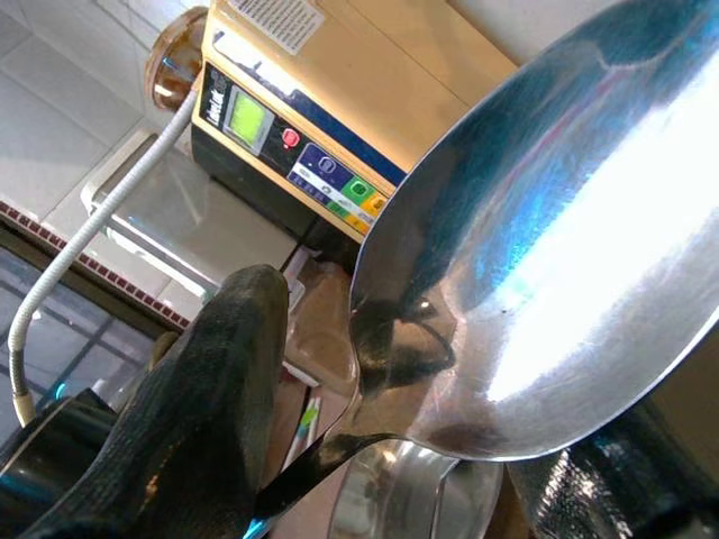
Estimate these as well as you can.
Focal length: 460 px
- Which is farther out, the spot at pixel column 47, row 70 or the spot at pixel column 203, row 107?
- the spot at pixel column 47, row 70
- What distance is the spot at pixel column 581, row 514 from the camera at?
- 0.065 metres
- Give me the range from the camera to the spot at pixel column 379, row 167.
- 0.307 metres
- Now determine: the spot at pixel column 327, row 139 or the spot at pixel column 37, row 102, which is farther from the camera?
- the spot at pixel column 37, row 102
- Report the depth value at the spot at pixel column 356, row 115.
- 0.282 metres
